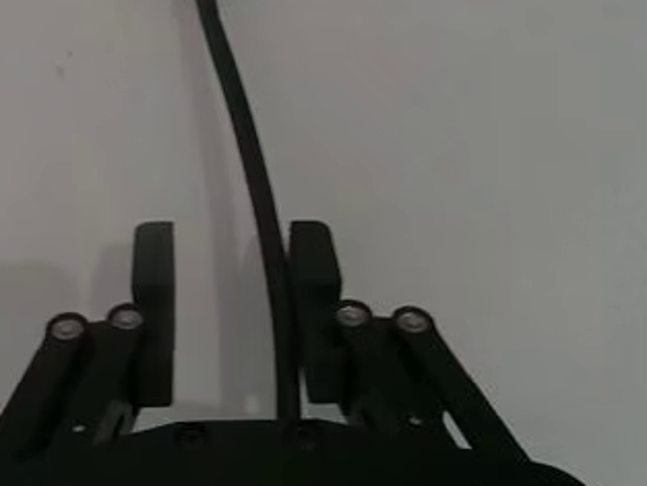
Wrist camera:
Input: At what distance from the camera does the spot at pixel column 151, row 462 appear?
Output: roughly 11.0 cm
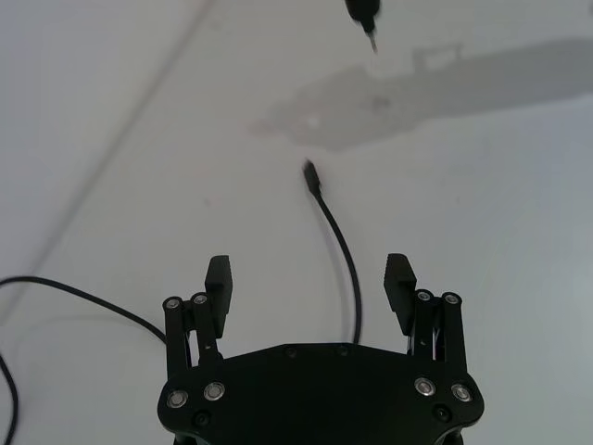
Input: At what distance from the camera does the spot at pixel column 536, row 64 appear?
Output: roughly 33.3 cm
